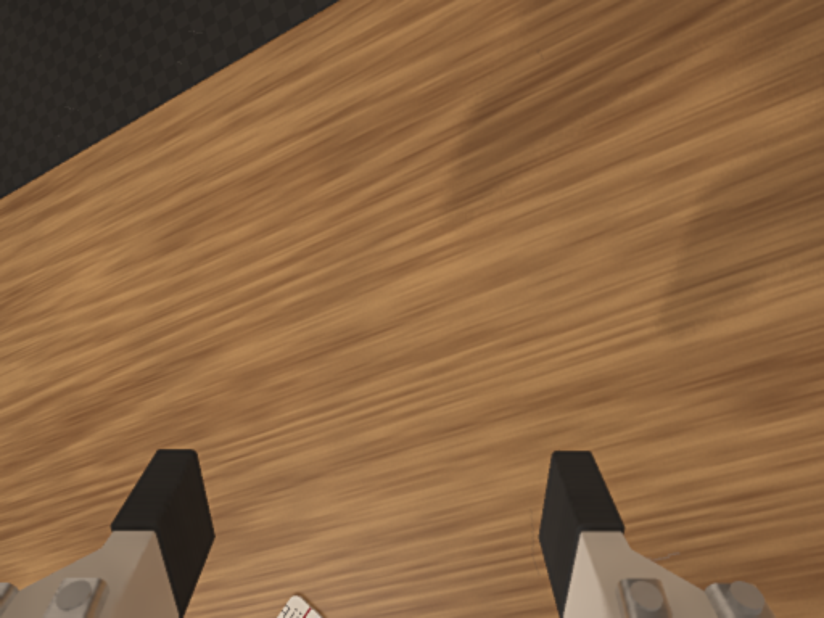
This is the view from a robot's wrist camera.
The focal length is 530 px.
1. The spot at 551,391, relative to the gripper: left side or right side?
Right.
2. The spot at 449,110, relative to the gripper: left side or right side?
Right.
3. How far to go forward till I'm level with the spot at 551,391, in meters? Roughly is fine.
Roughly 0.04 meters.
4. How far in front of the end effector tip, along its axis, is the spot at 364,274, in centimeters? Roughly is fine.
Roughly 8 centimeters.
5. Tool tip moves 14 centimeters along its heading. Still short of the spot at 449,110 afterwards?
No.
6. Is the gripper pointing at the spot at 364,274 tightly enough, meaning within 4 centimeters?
Yes.
